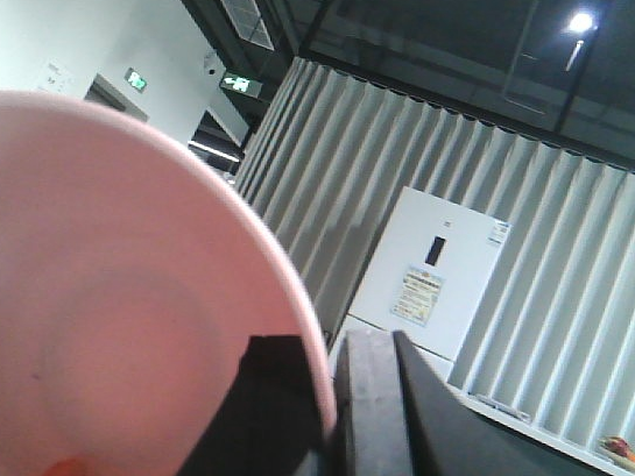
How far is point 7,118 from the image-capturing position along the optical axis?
0.386 ft

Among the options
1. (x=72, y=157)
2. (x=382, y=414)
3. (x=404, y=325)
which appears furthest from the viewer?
(x=404, y=325)

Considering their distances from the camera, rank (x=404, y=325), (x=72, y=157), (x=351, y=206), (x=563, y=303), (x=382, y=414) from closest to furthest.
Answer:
(x=382, y=414)
(x=72, y=157)
(x=404, y=325)
(x=563, y=303)
(x=351, y=206)

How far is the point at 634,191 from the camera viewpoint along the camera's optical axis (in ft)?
11.021

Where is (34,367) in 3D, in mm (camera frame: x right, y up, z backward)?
(-78, -35, -160)

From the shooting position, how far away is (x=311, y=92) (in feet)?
13.031

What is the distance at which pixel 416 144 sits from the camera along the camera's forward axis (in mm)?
3733

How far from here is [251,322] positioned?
0.145m

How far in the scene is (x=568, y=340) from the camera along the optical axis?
3.289 metres

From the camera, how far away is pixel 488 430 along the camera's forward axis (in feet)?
0.259

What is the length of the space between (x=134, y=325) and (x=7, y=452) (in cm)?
4.6

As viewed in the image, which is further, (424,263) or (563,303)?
(563,303)

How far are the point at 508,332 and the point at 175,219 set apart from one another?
137.09 inches

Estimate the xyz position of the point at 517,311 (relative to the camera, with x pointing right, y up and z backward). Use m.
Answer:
(1.173, -0.428, -3.392)

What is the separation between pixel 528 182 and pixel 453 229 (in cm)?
95.3

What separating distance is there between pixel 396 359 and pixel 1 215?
0.105 metres

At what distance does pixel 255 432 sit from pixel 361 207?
3.669 m

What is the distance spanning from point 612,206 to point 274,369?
370.3 centimetres

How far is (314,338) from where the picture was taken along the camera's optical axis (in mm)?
98

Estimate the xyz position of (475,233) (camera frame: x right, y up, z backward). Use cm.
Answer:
(77.7, 2.3, -282.2)

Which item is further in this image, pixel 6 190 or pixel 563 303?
pixel 563 303

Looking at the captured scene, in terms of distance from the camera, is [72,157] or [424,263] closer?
[72,157]

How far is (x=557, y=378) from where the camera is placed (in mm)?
3266
